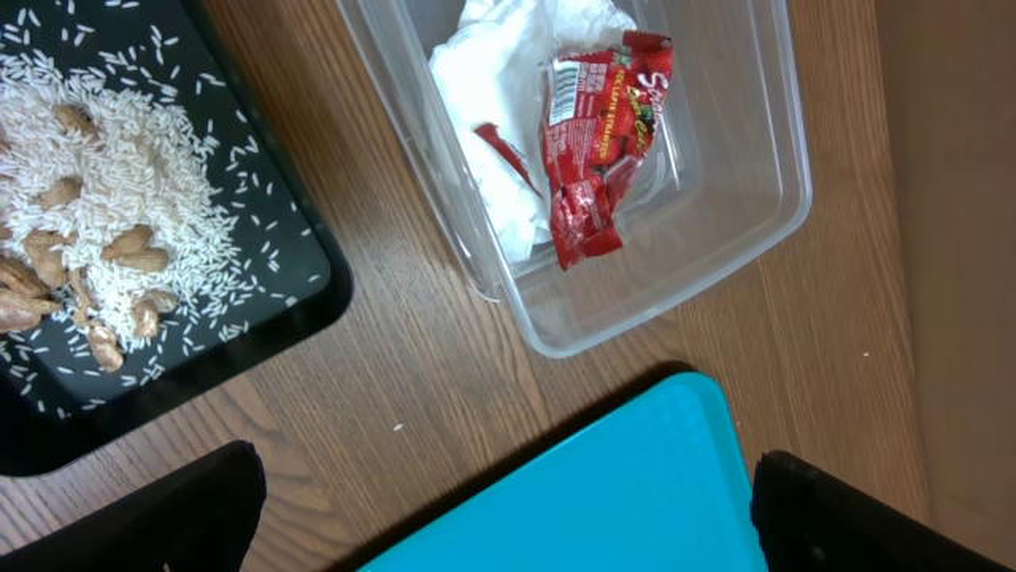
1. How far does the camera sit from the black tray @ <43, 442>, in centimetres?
26.6 centimetres
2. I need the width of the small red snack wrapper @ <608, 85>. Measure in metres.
0.060 metres
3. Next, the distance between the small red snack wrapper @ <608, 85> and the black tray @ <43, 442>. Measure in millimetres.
348 millimetres
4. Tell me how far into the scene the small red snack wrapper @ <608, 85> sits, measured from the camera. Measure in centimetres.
26.7 centimetres
